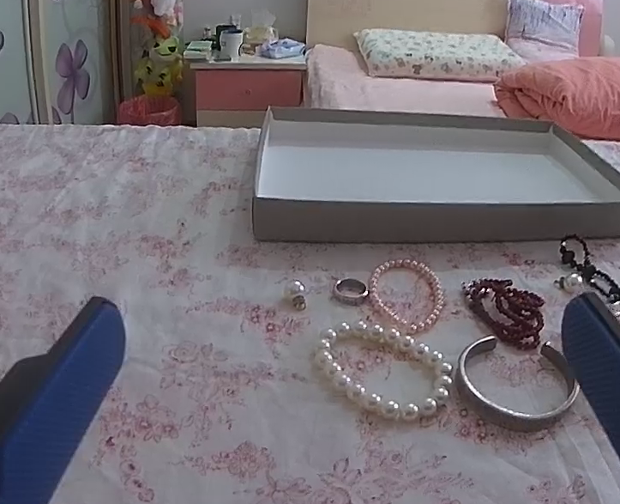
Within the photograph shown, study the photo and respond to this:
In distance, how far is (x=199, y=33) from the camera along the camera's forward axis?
2.229 meters

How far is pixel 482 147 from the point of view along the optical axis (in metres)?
0.544

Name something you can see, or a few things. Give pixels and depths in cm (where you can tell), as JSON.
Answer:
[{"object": "small pink bead bracelet", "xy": [406, 289]}, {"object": "nightstand", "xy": [248, 86], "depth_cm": 202.3}, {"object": "grey cuff bangle", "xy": [518, 384]}, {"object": "shallow grey tray", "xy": [448, 216], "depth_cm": 36.9}, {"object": "ring", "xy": [351, 289]}, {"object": "white pearl bracelet", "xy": [385, 369]}]

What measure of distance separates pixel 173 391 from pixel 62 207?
22.5 cm

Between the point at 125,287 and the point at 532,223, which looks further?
the point at 532,223

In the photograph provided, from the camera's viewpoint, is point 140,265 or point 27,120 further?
point 27,120

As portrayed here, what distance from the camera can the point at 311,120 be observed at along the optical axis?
1.764 ft

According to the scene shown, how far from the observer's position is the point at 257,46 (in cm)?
210.0

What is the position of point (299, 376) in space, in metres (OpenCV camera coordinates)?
(-0.006, 0.065, 0.271)

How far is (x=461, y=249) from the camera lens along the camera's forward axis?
1.244 ft

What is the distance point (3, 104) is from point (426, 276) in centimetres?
140.0

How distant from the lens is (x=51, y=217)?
0.387m

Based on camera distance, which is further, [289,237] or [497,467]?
[289,237]

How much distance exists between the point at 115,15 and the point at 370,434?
2.364m

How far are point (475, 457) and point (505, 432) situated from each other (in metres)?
0.023

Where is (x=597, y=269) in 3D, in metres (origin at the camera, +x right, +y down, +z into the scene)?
(0.214, 0.020, 0.355)

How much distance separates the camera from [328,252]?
37.1 centimetres

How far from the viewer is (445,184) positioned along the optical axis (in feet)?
1.539
